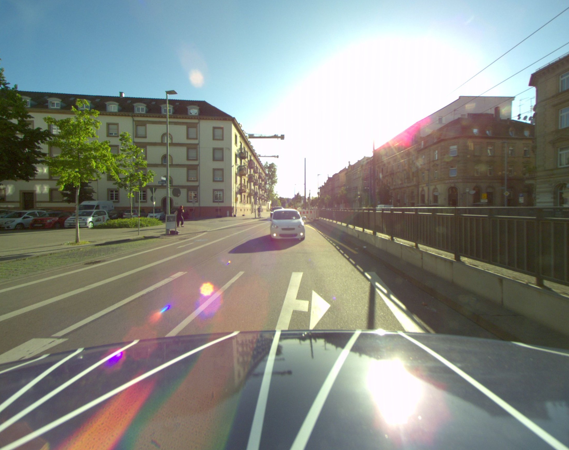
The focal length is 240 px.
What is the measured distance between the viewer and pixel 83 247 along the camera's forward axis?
10311 mm

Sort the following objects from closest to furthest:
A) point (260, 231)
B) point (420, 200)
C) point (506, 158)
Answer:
1. point (260, 231)
2. point (506, 158)
3. point (420, 200)

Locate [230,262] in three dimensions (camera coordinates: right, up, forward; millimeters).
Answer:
(-1760, -1205, 7691)

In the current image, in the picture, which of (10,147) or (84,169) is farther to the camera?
(10,147)

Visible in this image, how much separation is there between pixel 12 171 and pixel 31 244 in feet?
42.9

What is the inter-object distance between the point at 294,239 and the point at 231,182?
26.0m

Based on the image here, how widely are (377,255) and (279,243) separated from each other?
4.73 m

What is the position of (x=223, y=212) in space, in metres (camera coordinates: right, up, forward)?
(-9.52, 1.93, 36.06)

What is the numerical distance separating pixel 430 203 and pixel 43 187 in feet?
206

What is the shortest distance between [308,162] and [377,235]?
33.2m

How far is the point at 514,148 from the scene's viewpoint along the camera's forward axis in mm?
40850

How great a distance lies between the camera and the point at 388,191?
55787mm

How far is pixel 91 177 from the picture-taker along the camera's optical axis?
10714 millimetres

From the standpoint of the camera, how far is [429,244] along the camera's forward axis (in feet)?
17.1

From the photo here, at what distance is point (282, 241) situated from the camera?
467 inches

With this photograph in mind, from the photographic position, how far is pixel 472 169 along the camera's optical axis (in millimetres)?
39864

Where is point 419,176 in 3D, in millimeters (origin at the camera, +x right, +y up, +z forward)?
(27852, 10025, 49188)

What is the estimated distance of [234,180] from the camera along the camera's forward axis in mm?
37189

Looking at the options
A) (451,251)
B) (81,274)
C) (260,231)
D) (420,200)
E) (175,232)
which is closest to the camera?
(451,251)

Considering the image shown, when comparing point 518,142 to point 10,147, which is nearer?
point 10,147

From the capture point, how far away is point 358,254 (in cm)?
837

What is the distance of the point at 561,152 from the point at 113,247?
3970 cm

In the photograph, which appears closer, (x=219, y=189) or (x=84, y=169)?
(x=84, y=169)
